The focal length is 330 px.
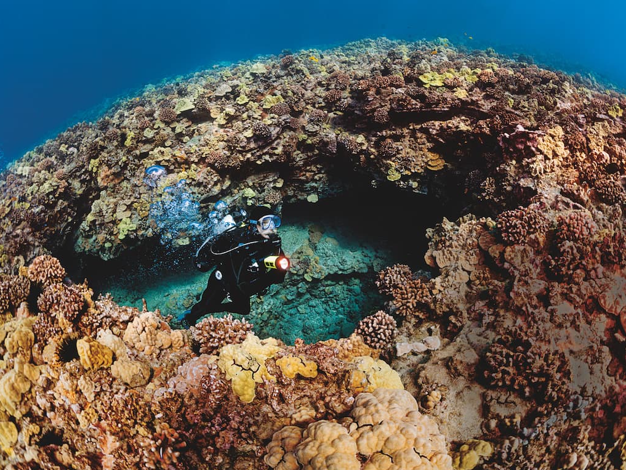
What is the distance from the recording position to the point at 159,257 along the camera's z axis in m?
8.88

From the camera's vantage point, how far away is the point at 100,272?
354 inches

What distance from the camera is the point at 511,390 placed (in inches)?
140

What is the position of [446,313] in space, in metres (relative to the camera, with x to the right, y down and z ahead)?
(2.02, 1.18, 4.77)

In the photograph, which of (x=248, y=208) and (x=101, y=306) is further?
(x=248, y=208)

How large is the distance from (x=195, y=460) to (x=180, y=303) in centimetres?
583

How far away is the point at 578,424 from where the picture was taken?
3.31m

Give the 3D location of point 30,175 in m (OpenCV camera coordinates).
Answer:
(-7.20, -1.53, 8.85)

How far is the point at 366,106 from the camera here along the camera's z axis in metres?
7.77

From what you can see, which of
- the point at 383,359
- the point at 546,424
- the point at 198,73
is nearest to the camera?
the point at 546,424

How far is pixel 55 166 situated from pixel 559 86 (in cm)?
1273

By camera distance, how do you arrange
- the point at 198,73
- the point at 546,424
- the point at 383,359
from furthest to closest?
1. the point at 198,73
2. the point at 383,359
3. the point at 546,424

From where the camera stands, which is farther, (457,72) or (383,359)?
(457,72)

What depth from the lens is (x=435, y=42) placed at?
1589 cm

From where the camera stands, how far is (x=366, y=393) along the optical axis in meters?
3.55

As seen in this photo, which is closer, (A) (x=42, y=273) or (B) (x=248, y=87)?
(A) (x=42, y=273)

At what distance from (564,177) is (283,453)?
248 inches

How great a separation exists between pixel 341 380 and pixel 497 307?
2392 mm

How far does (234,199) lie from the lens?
872cm

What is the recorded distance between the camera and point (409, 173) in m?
7.54

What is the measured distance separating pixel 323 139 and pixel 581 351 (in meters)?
6.55

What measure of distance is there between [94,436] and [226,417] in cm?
147

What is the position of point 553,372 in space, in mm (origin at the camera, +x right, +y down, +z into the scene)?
(2667, 1528, 3432)
